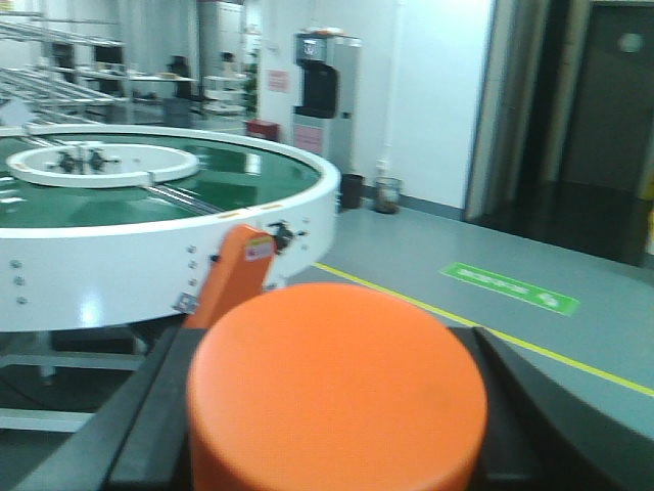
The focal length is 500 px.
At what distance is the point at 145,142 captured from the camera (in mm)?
2386

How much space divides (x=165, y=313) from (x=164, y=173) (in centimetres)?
62.1

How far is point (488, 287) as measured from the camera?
3003 millimetres

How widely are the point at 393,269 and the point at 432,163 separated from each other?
1396mm

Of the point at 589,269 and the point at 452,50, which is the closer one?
the point at 589,269

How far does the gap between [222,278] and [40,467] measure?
3.926ft

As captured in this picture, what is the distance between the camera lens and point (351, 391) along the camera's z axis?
7.6 cm

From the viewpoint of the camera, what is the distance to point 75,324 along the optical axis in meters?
1.136

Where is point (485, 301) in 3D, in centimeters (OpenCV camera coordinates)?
(88.9, 40.1, 282.0)

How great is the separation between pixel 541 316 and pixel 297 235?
176.7cm

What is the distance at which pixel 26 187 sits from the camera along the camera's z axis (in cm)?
154.3

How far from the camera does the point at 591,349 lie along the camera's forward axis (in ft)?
7.916

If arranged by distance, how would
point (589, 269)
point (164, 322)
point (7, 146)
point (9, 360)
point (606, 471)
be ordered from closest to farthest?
1. point (606, 471)
2. point (164, 322)
3. point (9, 360)
4. point (7, 146)
5. point (589, 269)

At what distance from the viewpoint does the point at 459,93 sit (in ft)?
12.920

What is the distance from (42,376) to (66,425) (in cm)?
51.5

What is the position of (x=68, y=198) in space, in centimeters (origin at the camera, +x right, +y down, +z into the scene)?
(-75.2, -8.9, 148.1)

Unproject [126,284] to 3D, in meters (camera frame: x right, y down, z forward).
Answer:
(-0.468, 0.130, 1.183)

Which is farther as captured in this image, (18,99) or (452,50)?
(452,50)

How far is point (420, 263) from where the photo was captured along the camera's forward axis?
3.288 meters

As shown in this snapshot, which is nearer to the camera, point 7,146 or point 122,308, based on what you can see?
point 122,308

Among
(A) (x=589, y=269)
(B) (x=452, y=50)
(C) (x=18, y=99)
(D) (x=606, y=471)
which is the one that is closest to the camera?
(D) (x=606, y=471)

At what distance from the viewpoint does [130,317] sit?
118.5 cm
